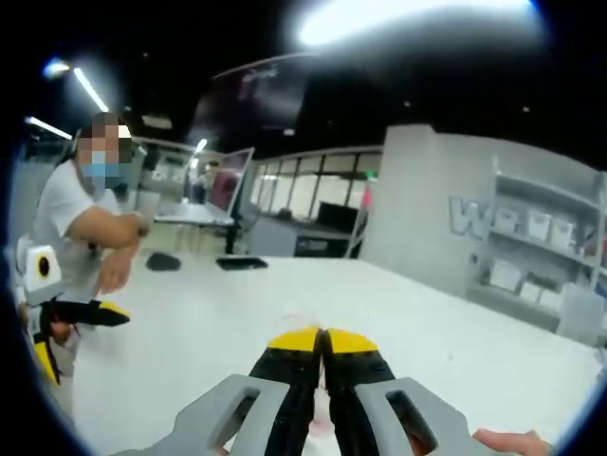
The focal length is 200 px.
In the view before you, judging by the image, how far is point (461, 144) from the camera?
2.569 m

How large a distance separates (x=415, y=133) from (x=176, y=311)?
13.653 ft

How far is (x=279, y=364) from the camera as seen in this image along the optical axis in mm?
68

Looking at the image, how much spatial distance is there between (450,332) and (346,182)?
426.0 cm

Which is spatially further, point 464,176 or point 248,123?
point 464,176

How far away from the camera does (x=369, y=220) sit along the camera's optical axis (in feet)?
12.048

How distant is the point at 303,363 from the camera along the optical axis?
0.229 ft

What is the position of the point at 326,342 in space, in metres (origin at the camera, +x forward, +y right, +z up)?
(0.097, 0.006, -0.057)

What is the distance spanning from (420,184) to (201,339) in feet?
11.985

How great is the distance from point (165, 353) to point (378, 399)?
0.943ft

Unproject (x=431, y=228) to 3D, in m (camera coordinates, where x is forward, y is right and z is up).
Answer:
(2.969, 1.906, 0.109)

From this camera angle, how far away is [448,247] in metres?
2.738

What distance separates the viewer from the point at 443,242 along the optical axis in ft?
9.193

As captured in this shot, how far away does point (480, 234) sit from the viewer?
236.9 centimetres

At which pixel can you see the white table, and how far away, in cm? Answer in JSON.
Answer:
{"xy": [285, 313], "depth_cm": 41.0}

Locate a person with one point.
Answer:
(81, 214)

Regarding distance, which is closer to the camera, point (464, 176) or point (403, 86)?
point (403, 86)

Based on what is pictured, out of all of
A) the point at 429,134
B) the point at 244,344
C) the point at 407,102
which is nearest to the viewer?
the point at 244,344

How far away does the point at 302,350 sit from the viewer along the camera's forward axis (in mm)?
81
